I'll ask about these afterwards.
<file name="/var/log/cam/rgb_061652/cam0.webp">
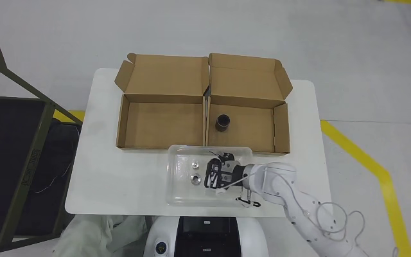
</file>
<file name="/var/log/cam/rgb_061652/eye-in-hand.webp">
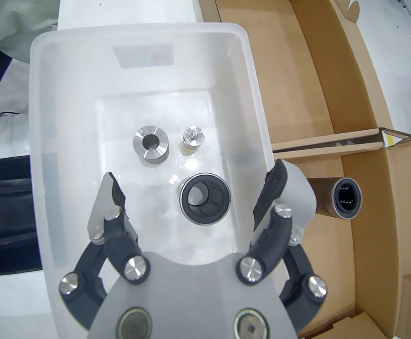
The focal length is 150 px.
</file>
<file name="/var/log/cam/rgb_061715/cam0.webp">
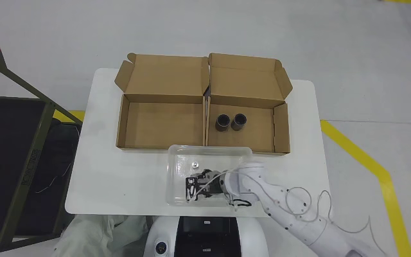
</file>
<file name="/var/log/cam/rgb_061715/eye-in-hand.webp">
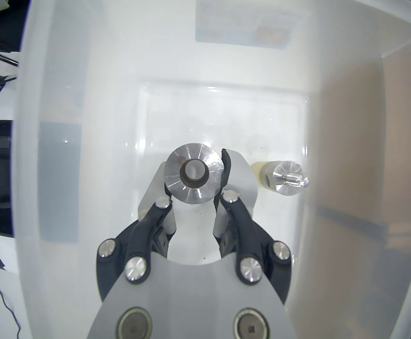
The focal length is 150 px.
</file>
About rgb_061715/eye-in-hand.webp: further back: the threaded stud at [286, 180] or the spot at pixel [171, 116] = The spot at pixel [171, 116]
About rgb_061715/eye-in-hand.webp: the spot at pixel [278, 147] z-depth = 15.3 centimeters
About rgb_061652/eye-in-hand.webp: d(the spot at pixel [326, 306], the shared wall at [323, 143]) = 27.6 centimeters
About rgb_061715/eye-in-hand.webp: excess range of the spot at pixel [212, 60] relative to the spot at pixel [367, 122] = 3.9 centimeters
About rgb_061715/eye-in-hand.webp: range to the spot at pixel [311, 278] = 14.0 centimeters
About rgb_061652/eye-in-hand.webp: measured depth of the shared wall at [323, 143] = 18.9 centimeters
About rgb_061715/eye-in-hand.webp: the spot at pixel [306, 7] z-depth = 13.9 centimeters
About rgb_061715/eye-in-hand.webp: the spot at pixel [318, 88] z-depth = 13.8 centimeters
